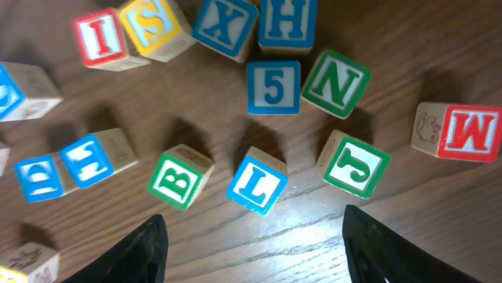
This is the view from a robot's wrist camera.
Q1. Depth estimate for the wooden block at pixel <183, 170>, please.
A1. 161 millimetres.

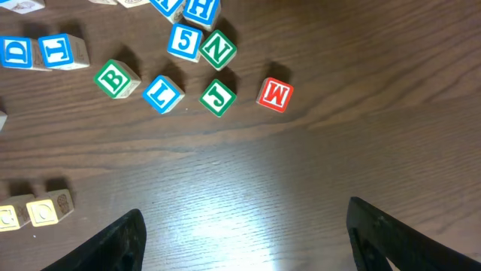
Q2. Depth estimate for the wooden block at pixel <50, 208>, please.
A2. 275 millimetres.

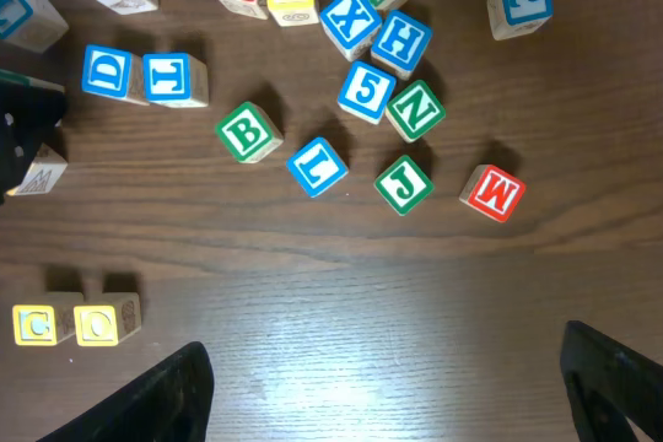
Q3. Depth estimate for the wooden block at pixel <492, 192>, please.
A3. 266 millimetres.

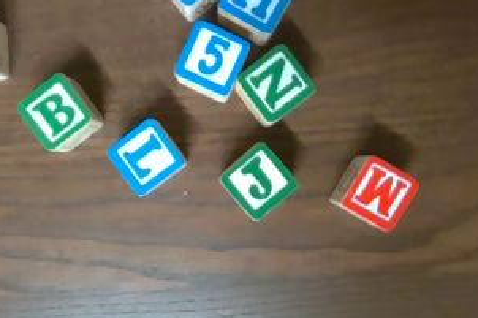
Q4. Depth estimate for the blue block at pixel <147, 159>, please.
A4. 267 millimetres.

